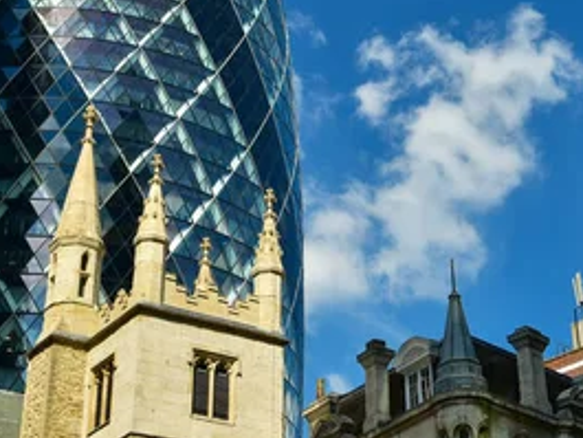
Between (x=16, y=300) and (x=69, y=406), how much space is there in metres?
41.4

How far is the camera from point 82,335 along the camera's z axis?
138 feet

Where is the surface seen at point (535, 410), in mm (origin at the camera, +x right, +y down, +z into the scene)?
(6000, 4713, 37130)

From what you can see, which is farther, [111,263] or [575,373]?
[111,263]

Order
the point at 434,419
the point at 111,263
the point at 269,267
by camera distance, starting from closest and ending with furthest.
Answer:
the point at 434,419 < the point at 269,267 < the point at 111,263

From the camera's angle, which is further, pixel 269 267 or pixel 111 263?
pixel 111 263

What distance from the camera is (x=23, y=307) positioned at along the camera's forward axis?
8139 cm

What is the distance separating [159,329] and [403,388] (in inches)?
255

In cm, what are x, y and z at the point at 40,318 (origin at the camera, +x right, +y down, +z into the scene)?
(-1302, 512, 8089)

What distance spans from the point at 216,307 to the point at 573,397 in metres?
9.85

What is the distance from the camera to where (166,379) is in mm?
39009

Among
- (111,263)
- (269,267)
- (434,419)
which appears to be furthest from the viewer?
(111,263)

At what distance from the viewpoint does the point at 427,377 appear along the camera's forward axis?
38289mm

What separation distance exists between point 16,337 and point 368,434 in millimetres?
45412

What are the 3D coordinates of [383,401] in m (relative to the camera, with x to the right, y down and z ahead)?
(2.37, 4.66, 38.90)

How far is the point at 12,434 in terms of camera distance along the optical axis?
6281 cm

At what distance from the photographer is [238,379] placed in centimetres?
4043

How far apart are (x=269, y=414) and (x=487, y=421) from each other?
6.96m

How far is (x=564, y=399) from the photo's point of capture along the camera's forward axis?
126 feet

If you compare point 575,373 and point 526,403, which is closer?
point 526,403

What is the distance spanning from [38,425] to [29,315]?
4151 cm

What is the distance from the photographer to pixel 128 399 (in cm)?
3842

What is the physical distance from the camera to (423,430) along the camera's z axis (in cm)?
3668
